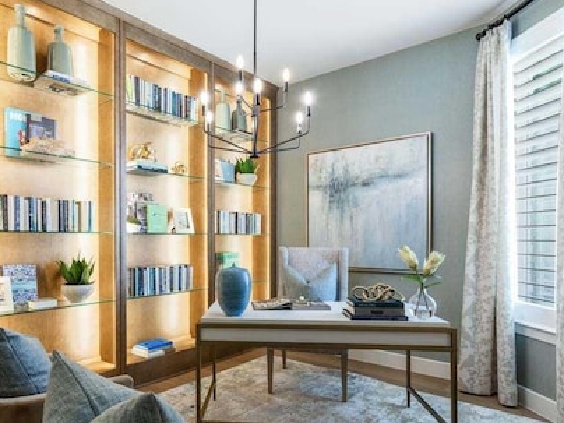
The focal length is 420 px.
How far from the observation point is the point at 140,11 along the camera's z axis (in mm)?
3113

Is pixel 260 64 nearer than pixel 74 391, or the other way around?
pixel 74 391

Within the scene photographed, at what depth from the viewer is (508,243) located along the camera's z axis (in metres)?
3.20

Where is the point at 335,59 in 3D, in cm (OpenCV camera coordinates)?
(46, -140, 411)

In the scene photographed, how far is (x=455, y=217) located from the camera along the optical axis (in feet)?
12.0

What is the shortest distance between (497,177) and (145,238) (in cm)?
272

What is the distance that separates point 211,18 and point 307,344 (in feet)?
8.19

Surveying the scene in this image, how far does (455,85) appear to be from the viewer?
3.69m

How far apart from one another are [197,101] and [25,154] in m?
1.67

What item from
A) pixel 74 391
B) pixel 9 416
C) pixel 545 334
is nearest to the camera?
pixel 74 391

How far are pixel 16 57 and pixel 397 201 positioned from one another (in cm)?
315

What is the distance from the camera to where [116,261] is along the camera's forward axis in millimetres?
2995

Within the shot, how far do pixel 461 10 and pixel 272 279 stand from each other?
285 cm

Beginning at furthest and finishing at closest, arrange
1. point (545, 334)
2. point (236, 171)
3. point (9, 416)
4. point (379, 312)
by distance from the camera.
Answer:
point (236, 171), point (545, 334), point (379, 312), point (9, 416)

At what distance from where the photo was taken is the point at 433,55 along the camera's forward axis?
12.5 ft

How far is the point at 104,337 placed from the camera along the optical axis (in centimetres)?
301

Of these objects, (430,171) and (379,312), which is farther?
(430,171)

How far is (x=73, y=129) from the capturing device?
3.01 meters

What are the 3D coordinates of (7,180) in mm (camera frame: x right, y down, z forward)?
(-1828, -209, 2592)

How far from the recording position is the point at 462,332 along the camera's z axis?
335 cm

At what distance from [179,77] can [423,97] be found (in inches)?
84.3

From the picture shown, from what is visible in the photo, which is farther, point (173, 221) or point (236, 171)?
point (236, 171)

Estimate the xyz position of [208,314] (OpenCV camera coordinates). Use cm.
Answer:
(-42, 59, 233)
